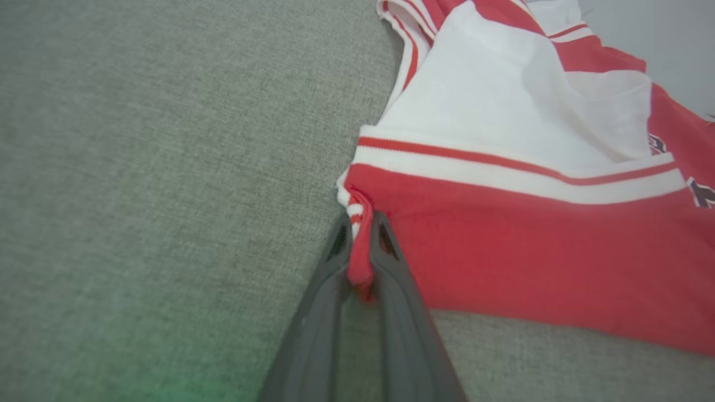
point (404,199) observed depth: 10.2 cm.
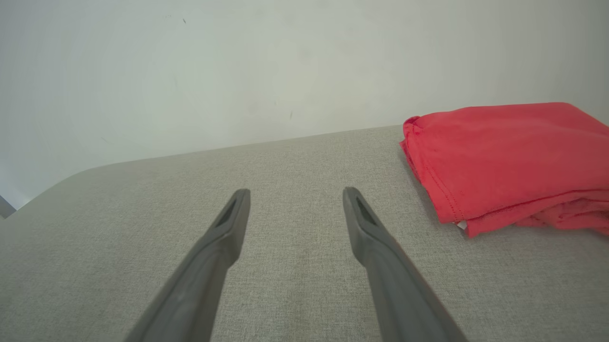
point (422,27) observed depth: 45.8 cm.
